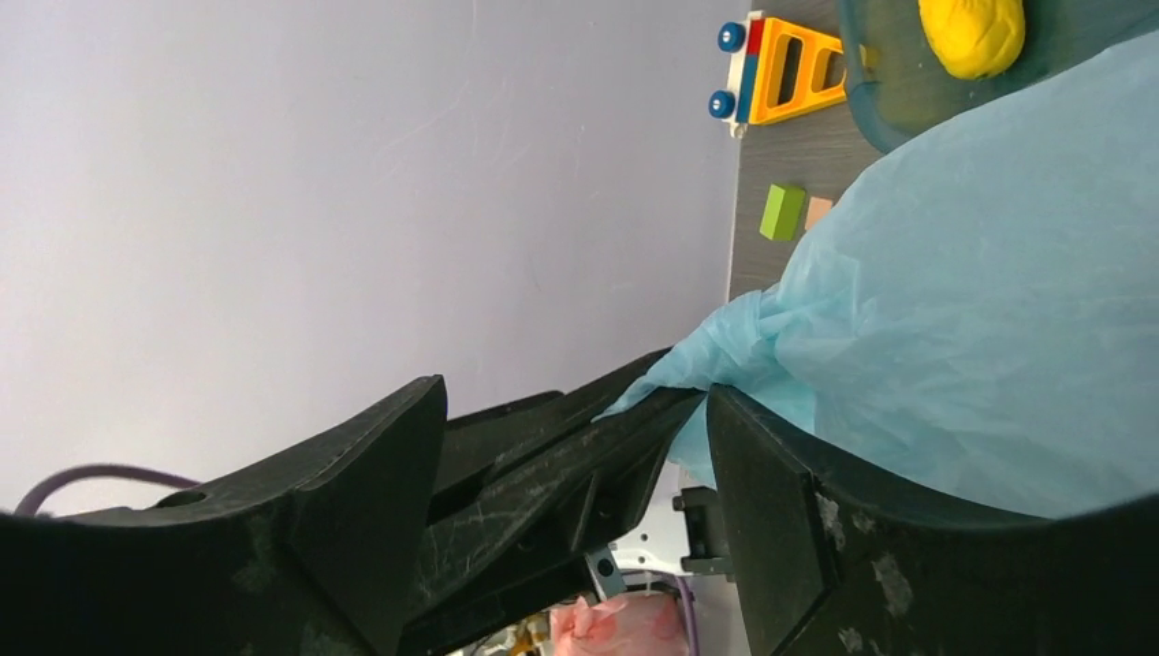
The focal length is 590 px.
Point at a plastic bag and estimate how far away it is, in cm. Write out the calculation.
Location: (621, 627)
Endpoints: (551, 624), (681, 624)
Apparent span = 681 - 551 = 130 px
True span ≈ 18.0 cm
Depth = focal length · true span / apparent span = 590 · 18.0 / 130 = 81.7 cm
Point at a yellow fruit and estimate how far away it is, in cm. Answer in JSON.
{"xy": [976, 28], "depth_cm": 34.8}
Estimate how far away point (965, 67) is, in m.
0.36
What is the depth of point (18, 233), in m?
0.57
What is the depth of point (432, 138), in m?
0.66
